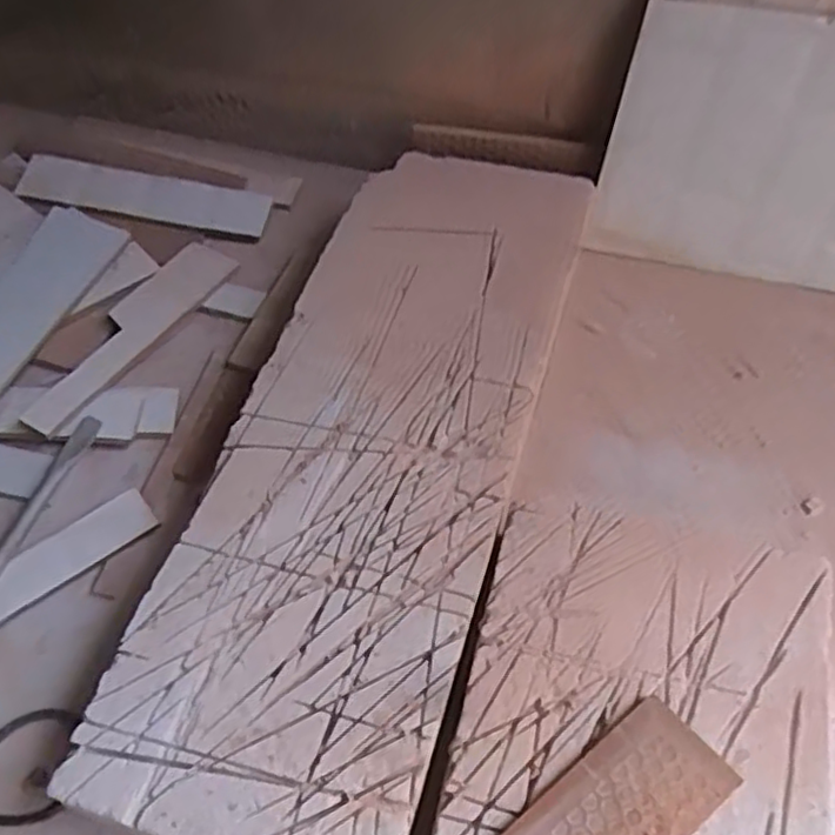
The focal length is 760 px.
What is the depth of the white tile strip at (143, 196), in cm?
74.1
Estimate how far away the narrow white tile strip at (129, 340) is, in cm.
64.2
